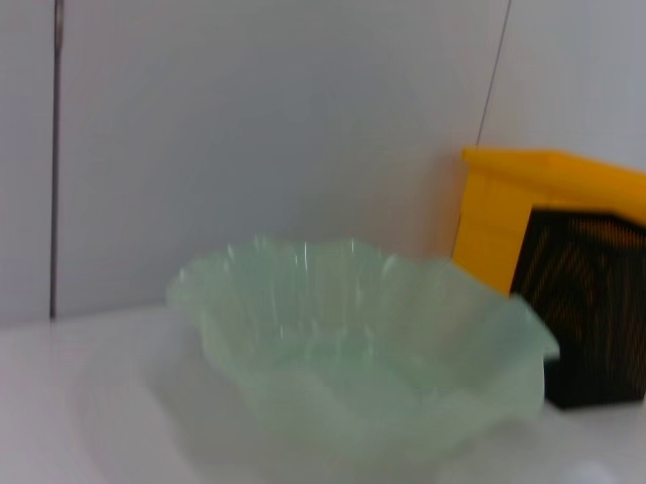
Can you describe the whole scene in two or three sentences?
A pale green, translucent bowl with a wavy rim sits on a white surface. To its right are a black, mesh-like container and a yellow-orange box-like object, with plain light grey panels behind. The picture is somewhat blurry.
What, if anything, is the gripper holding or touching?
No gripper is visible in the photo, and nothing is seen being held.
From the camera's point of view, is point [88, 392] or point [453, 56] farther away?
Point [453, 56] is further away.
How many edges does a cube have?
A cube has twelve edges.
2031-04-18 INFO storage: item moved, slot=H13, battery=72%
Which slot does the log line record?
H13
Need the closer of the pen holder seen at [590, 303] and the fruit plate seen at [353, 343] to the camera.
The pen holder is closest.
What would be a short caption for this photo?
Wavy-edged bowl on a white surface
